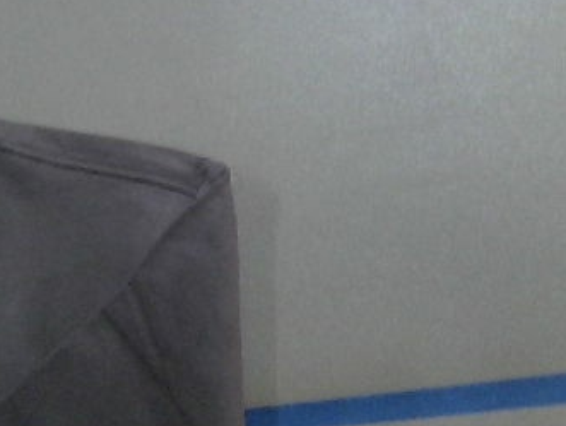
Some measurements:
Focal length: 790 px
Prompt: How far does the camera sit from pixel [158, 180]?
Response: Pixel [158, 180] sits about 29.4 cm away.

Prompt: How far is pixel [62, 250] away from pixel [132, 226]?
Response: They're about 2.9 cm apart.

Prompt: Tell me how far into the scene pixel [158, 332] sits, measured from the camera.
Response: Close to 28.2 cm.

